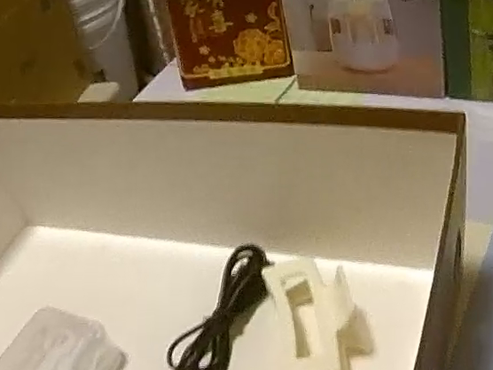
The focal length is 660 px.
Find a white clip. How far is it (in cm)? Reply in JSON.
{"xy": [316, 312], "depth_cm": 36.1}
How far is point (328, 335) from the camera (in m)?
0.349
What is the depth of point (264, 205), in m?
0.411
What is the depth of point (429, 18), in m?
0.496
